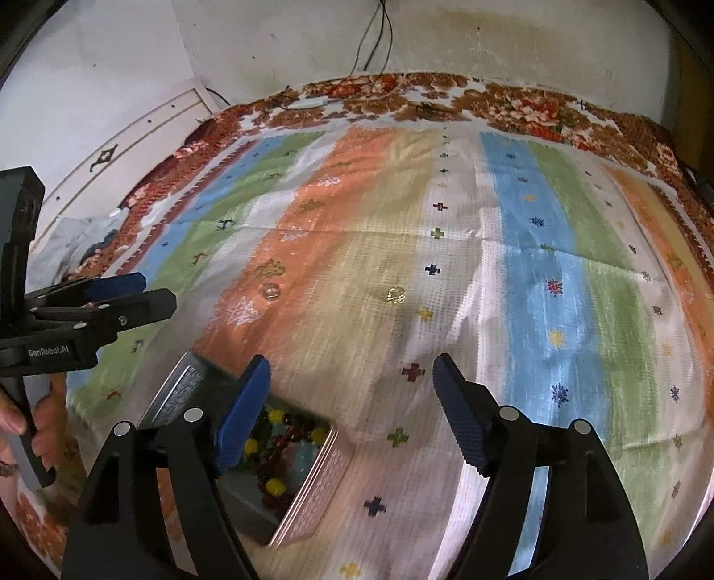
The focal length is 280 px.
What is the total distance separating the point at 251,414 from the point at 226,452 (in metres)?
0.024

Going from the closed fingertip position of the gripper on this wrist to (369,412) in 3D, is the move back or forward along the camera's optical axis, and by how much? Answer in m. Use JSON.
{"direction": "forward", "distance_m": 0.077}

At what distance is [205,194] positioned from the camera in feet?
1.715

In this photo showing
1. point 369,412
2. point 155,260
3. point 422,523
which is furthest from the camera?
point 155,260

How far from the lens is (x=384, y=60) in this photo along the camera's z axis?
28.42 inches

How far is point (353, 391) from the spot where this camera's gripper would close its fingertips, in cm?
10.3

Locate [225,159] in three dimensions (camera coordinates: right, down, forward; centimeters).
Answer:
(-36.8, -37.2, 64.4)

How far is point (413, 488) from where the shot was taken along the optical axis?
0.154m

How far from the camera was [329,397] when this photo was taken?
0.718 feet

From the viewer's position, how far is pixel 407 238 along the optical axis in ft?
1.059

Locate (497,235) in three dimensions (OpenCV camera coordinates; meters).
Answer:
(0.173, -0.070, 0.299)

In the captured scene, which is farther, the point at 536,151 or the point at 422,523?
the point at 536,151

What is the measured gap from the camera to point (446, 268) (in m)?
0.284

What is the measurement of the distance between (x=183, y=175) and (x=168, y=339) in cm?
61.4

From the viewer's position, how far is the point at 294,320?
27.6cm

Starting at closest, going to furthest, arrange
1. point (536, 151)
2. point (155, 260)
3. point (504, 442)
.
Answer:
1. point (504, 442)
2. point (155, 260)
3. point (536, 151)

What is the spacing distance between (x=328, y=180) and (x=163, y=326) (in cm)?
34.8

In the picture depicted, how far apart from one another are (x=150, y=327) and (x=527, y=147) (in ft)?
2.537

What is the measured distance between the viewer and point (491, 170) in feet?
1.305

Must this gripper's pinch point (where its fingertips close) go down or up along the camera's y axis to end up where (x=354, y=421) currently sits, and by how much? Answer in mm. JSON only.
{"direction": "down", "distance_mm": 67}

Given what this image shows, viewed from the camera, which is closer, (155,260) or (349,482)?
(349,482)

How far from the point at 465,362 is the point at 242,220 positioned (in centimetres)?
38.7

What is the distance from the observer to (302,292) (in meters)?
0.299

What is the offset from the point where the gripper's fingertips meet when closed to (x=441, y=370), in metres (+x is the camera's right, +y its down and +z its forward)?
(0.034, -0.004, -0.022)

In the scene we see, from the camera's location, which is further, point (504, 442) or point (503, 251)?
point (503, 251)

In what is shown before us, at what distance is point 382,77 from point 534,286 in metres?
0.919

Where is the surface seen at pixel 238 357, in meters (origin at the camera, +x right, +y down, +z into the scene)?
(-0.119, 0.066, 0.256)
